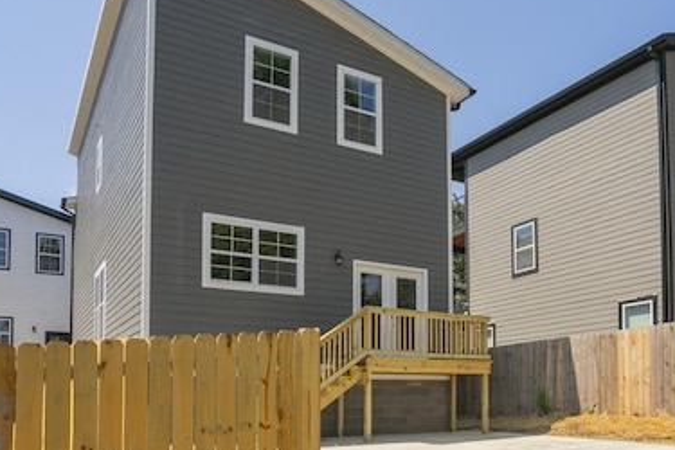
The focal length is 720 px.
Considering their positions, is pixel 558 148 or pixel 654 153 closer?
pixel 654 153

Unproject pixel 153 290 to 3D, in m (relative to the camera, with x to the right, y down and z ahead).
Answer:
(-2.92, 1.06, 11.90)

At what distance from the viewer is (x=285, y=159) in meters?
13.5

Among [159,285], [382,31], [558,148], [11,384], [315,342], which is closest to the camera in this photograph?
[11,384]

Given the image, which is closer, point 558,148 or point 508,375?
point 508,375

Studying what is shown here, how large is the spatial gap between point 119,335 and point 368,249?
15.8 feet

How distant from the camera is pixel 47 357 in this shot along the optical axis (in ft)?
13.2

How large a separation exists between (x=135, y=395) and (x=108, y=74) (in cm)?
1386

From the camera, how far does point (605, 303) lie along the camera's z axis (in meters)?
17.0

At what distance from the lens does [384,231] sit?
567 inches

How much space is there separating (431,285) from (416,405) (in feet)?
8.15

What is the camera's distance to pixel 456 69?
15835 mm

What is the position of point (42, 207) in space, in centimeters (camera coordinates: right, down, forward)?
(-1008, -57, 2593)

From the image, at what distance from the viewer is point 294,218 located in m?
13.4

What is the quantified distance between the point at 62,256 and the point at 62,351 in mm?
23375

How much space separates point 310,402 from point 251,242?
8.35m

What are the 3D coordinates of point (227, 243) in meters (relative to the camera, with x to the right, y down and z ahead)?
(-1.88, 0.33, 12.77)

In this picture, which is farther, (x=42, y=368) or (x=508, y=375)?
(x=508, y=375)

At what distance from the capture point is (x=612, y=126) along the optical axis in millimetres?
17192

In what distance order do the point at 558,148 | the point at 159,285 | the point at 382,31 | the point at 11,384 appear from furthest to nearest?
the point at 558,148 → the point at 382,31 → the point at 159,285 → the point at 11,384

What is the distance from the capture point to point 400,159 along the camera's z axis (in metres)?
14.9

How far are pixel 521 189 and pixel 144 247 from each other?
1179cm

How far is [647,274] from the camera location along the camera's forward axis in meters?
15.9
